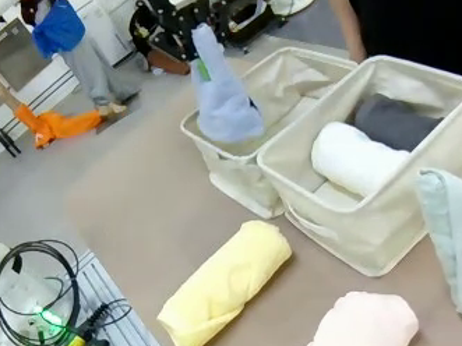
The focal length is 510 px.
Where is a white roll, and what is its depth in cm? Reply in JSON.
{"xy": [359, 163], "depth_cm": 70.4}
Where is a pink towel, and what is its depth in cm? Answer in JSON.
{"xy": [369, 329], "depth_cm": 54.6}
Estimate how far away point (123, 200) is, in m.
1.106
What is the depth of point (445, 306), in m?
0.580
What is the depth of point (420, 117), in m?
0.704
